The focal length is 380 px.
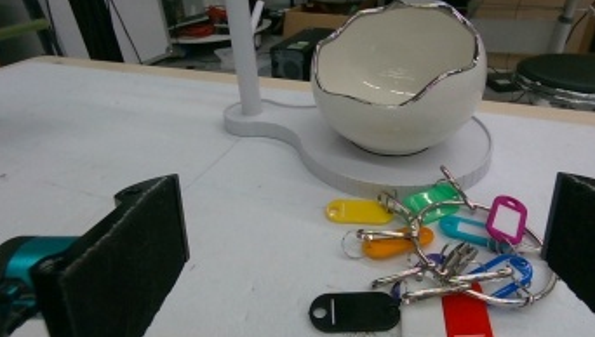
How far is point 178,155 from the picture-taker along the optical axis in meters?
0.351

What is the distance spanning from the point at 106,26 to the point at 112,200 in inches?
53.64

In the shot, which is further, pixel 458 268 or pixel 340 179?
pixel 340 179

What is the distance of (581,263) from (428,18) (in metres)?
0.260

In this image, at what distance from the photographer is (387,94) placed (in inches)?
13.29

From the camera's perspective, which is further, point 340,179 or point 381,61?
point 381,61

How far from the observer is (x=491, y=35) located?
2.135 meters

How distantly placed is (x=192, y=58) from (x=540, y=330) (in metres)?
3.038

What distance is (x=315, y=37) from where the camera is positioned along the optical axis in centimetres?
187.0

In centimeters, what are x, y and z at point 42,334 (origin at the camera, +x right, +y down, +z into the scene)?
(-13.2, 8.7, 20.4)

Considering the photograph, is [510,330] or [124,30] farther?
[124,30]

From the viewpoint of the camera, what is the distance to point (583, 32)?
1929 millimetres

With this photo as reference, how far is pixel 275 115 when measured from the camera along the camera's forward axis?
37.5 cm

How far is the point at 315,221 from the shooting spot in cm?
26.2

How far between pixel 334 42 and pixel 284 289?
211 mm

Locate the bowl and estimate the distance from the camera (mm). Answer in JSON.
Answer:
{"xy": [399, 77], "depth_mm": 335}

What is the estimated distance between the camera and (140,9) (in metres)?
2.611

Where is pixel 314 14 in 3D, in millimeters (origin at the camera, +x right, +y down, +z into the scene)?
(118, -1062, 2616)
